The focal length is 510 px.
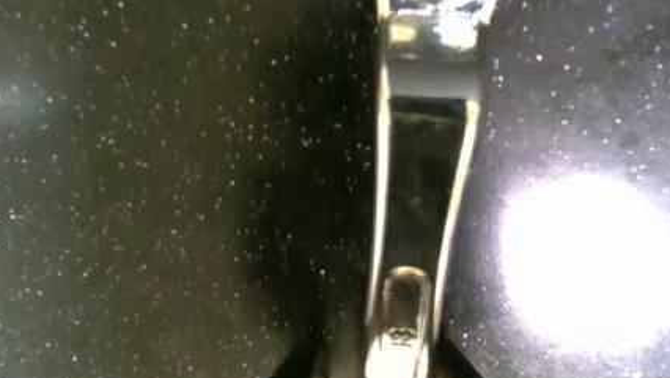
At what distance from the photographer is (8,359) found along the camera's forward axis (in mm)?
106

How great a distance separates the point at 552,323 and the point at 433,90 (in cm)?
5.0

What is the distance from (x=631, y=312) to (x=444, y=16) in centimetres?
6.5

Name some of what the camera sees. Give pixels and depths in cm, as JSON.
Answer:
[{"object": "silver steel combination wrench", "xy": [419, 134], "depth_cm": 8.4}]

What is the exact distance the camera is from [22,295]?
0.336 feet

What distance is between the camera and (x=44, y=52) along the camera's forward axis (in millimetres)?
89

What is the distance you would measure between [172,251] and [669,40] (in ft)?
0.309

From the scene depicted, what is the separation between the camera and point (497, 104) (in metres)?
0.086

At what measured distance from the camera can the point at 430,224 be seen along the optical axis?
8.8 centimetres

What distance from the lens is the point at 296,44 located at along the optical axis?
0.085 metres

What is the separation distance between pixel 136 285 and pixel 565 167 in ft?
0.268

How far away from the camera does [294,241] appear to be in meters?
0.094

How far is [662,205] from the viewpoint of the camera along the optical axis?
0.286ft

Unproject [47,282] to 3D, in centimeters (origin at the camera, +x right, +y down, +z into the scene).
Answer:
(-5.5, 1.8, 10.1)

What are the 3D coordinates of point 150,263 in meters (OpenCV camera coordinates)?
(-0.034, 0.014, 0.097)
